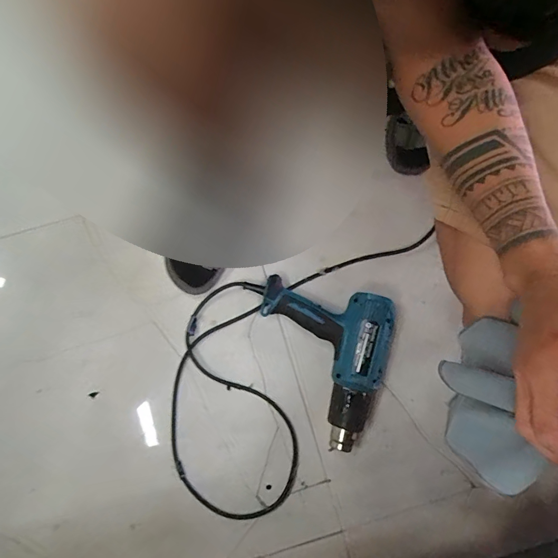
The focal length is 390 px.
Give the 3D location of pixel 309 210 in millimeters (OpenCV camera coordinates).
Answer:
(55, -122, 695)

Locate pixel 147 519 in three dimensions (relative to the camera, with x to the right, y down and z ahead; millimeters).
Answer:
(-201, 367, 594)

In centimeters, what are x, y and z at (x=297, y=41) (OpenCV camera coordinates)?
(2.9, -37.2, 61.1)

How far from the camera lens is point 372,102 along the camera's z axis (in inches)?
26.94

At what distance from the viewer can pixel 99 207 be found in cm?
51.9

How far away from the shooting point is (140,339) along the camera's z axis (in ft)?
2.09

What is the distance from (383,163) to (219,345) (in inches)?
17.15

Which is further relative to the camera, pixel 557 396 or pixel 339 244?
pixel 339 244

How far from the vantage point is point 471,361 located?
0.40 metres

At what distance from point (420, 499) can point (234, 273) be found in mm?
449

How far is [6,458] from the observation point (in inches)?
23.75

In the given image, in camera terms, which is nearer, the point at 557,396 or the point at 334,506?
the point at 557,396

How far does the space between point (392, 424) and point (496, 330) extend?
296mm

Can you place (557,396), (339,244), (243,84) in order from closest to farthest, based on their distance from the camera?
1. (557,396)
2. (243,84)
3. (339,244)

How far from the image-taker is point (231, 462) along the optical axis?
0.60m

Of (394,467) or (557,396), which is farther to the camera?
(394,467)

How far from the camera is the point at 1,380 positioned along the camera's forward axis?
0.63 metres

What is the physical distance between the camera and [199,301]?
62.7cm

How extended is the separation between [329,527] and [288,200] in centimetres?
52.3

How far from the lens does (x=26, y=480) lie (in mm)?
596

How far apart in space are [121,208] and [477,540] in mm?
688

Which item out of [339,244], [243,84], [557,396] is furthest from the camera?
[339,244]

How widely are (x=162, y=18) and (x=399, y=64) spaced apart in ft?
0.94
